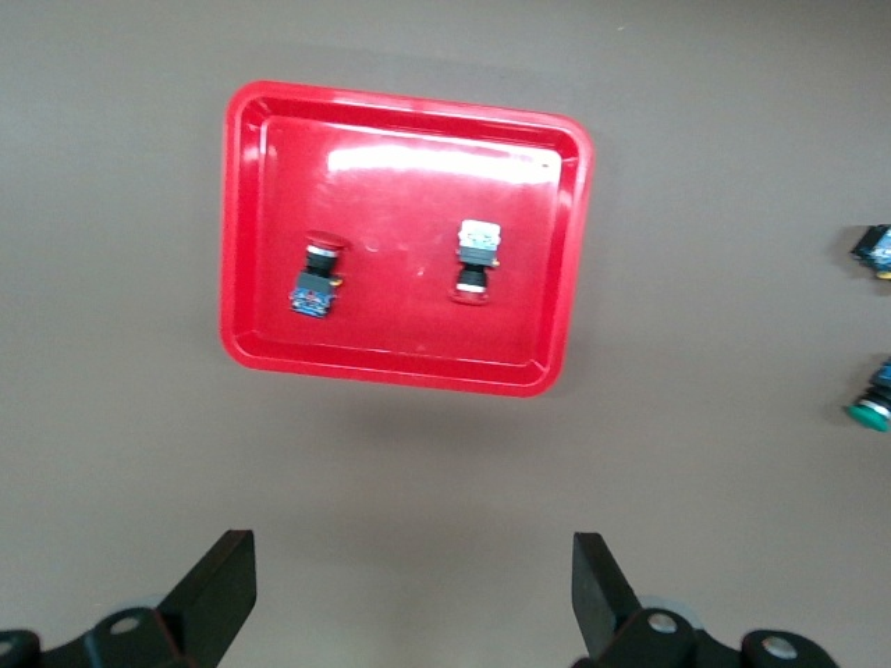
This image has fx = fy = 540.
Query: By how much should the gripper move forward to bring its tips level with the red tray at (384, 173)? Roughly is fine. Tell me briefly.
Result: The red tray: 366 millimeters.
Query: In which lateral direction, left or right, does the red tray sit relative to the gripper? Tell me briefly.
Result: It's left for the red tray.
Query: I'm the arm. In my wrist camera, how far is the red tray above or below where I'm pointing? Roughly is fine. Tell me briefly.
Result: Moving 190 millimeters up aligns it.
